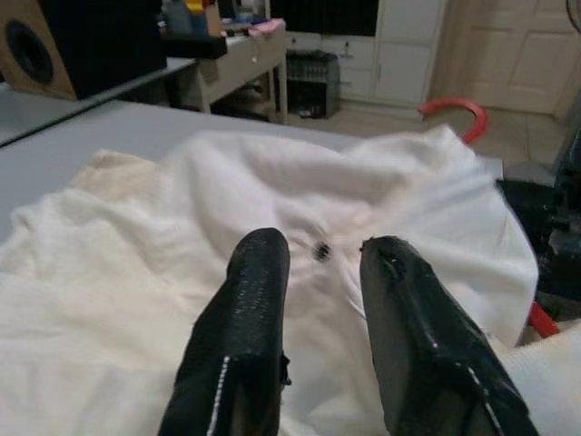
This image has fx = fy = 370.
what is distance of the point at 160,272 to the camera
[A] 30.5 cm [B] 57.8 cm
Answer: [A]
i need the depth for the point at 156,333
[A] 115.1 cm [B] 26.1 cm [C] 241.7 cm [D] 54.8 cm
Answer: [B]
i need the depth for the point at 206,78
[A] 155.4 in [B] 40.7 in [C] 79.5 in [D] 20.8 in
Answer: [B]
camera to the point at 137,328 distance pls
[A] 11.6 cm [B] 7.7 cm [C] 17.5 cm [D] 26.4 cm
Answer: [D]
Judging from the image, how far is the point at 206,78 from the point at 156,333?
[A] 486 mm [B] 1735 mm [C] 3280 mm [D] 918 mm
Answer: [D]
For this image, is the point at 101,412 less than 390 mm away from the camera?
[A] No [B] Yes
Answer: [B]
